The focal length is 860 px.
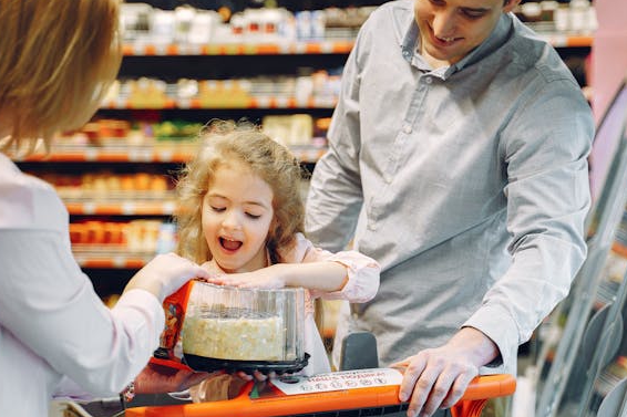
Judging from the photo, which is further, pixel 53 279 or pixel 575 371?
pixel 575 371

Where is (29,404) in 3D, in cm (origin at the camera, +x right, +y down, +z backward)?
(-41, 29, -124)

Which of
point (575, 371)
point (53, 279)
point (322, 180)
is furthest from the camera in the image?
point (575, 371)

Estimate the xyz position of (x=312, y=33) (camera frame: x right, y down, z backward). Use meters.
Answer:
(0.00, -1.22, -6.04)

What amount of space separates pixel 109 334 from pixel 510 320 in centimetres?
87

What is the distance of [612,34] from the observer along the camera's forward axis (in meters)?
5.85

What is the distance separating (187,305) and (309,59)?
5.03 metres

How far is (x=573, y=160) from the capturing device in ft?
6.68

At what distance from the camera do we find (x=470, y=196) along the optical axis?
2.12m

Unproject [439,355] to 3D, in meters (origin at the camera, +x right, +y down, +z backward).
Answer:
(0.24, 0.28, -1.62)

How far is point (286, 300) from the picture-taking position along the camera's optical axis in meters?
1.63

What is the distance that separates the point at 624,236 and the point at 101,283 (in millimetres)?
4357

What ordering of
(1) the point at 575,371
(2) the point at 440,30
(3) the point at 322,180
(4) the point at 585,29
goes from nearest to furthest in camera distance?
(2) the point at 440,30 → (3) the point at 322,180 → (1) the point at 575,371 → (4) the point at 585,29

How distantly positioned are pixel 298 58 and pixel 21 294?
5451 mm

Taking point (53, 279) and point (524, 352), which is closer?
point (53, 279)

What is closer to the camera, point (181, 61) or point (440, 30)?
point (440, 30)

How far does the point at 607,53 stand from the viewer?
5888mm

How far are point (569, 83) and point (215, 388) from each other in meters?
1.13

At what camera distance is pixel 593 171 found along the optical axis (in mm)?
6279

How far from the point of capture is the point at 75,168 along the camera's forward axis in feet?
22.4

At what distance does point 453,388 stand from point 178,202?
2.88ft

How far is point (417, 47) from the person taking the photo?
7.57 ft

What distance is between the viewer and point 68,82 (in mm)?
1218
